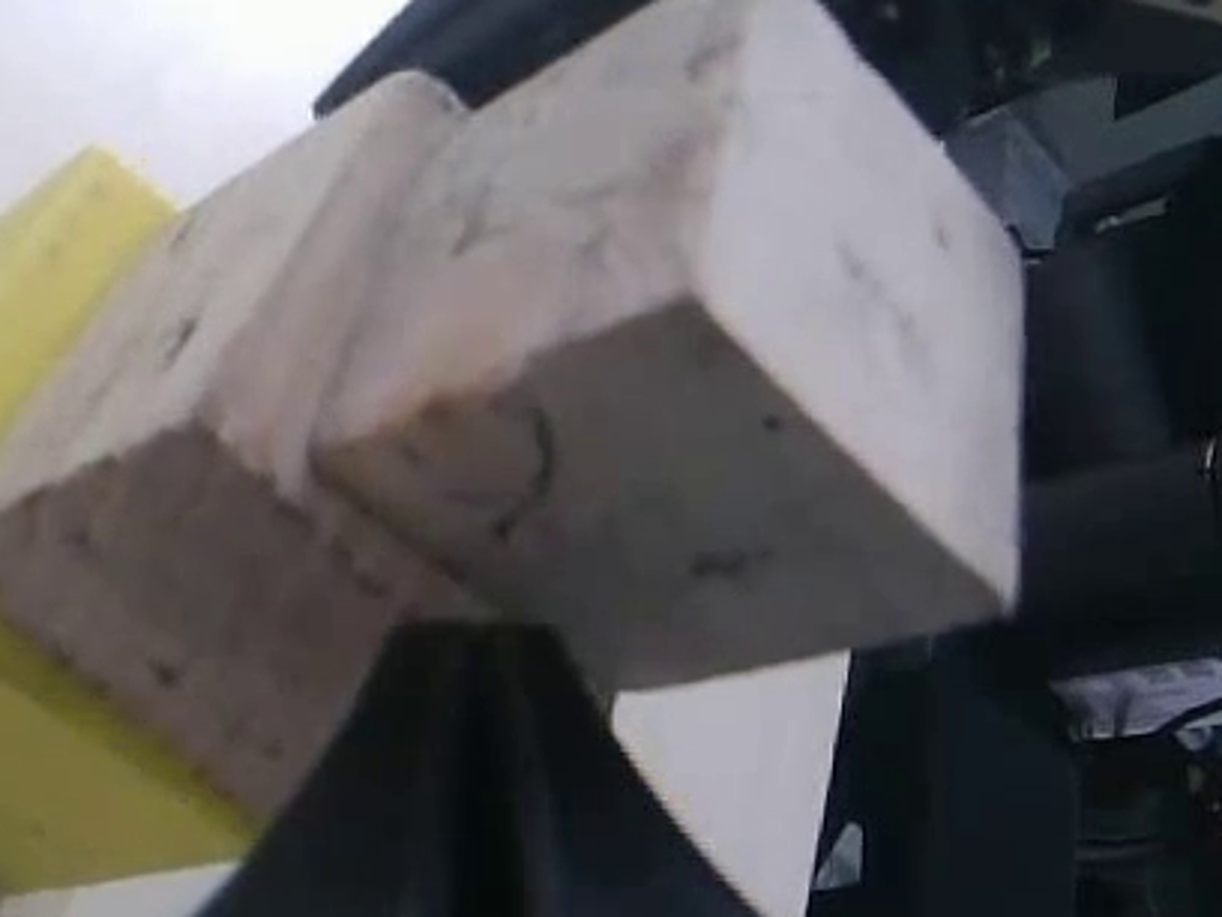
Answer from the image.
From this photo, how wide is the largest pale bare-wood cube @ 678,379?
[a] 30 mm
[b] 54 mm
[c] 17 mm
[b] 54 mm
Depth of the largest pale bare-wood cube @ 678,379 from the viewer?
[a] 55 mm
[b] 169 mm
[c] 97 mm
[c] 97 mm
